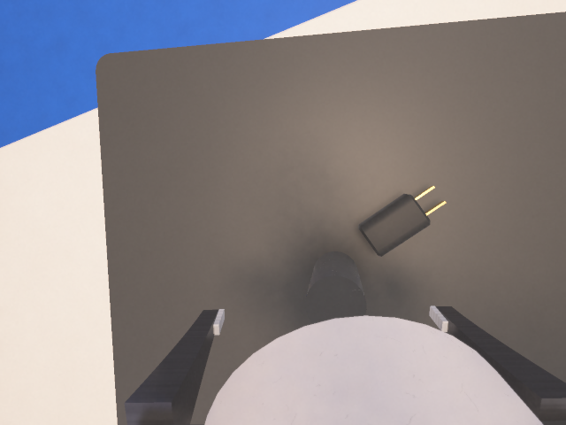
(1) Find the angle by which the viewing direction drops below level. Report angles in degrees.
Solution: around 81 deg
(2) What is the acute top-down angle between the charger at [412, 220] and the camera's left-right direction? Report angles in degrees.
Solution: around 36 deg
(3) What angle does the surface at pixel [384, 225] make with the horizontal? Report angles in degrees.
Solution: around 2 deg
